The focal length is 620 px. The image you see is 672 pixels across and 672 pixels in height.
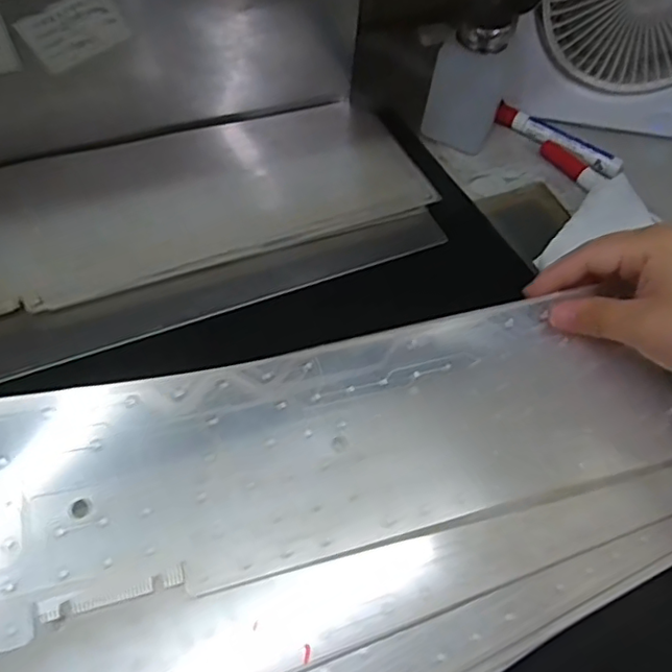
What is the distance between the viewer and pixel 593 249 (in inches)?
13.53

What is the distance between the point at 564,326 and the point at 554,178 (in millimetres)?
209

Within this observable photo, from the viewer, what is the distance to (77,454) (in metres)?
0.310

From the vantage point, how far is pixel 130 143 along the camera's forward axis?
0.466m

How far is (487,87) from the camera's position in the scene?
19.29 inches

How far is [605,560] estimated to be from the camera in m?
0.300

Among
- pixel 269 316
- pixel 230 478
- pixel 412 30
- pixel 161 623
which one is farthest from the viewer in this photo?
pixel 412 30

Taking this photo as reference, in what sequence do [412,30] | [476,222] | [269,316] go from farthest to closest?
[412,30], [476,222], [269,316]

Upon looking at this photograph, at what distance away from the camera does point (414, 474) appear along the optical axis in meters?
0.309

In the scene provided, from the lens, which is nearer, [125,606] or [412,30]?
[125,606]

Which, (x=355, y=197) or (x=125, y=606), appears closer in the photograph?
(x=125, y=606)

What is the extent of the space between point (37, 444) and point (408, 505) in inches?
7.09

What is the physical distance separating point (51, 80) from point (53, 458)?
0.256m

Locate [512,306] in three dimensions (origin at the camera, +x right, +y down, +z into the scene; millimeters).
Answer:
(107, -18, 368)

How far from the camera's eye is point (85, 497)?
0.301 metres

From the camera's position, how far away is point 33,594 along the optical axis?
0.276 m

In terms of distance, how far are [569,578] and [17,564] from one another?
253 millimetres

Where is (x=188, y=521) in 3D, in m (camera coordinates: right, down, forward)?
(-0.068, 0.087, 0.295)

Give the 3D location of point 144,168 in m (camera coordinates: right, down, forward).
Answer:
(-0.133, -0.117, 0.449)

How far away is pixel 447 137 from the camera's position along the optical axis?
0.516m

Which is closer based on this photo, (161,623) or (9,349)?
(161,623)

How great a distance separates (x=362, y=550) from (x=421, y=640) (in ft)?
0.152

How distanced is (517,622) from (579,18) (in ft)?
1.533
